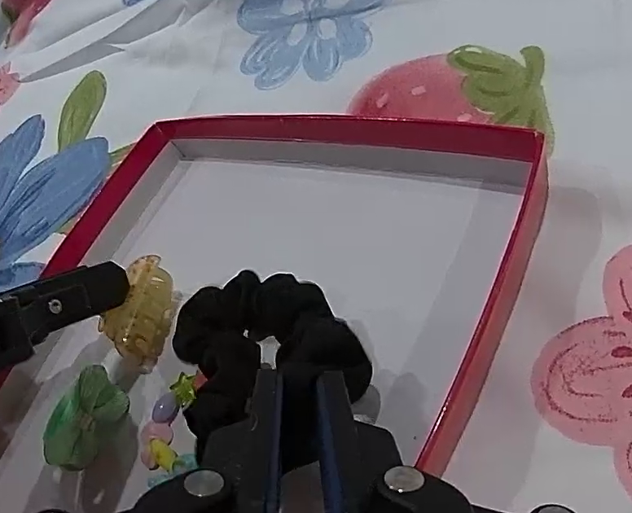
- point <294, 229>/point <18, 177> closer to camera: Point <294, 229>.
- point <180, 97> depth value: 30.6 cm.
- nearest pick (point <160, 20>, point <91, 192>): Point <91, 192>.
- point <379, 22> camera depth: 25.3 cm.
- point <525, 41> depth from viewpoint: 19.7 cm.
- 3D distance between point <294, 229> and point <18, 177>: 26.0 cm.
